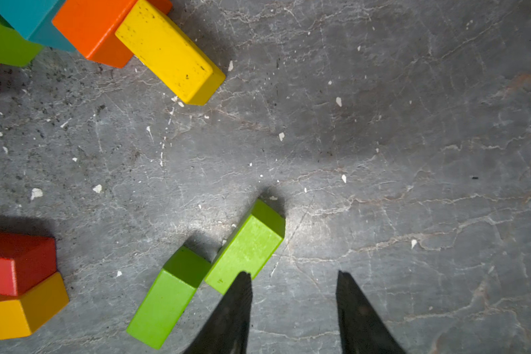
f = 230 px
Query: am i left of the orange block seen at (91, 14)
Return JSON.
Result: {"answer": false}
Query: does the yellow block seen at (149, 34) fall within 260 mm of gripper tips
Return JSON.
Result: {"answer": true}
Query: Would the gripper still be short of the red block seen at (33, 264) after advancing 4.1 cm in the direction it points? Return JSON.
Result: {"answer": true}
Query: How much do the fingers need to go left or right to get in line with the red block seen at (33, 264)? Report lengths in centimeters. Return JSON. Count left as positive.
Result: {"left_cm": 20.9}
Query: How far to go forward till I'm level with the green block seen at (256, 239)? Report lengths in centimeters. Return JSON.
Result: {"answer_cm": 5.3}
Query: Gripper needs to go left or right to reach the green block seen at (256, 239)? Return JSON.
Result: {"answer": "left"}
